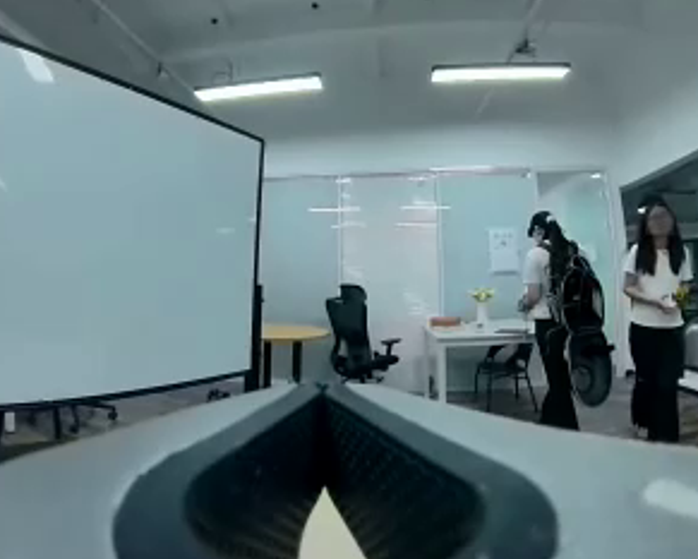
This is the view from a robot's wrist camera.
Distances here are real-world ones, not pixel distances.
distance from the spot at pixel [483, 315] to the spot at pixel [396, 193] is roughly 5 feet
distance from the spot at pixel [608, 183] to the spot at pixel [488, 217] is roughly 5 feet
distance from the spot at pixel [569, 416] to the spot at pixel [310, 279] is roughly 9 feet
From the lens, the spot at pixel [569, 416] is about 7 feet away.
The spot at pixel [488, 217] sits 12 feet from the camera.
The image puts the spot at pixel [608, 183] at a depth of 12 feet.
